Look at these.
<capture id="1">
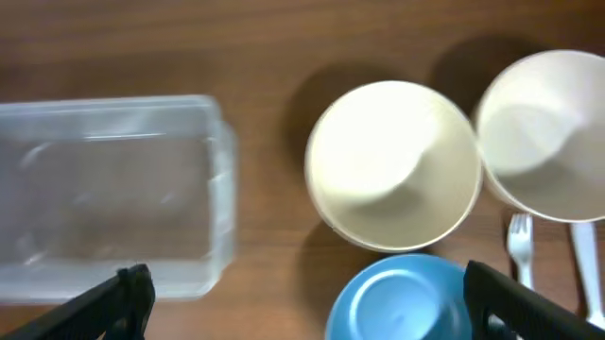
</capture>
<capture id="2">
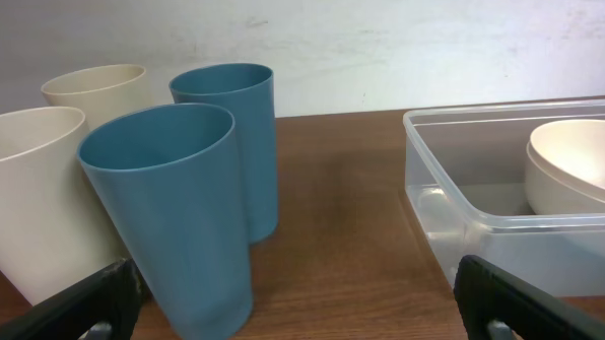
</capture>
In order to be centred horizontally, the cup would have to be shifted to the right.
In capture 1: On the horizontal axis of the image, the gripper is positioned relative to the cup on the left.
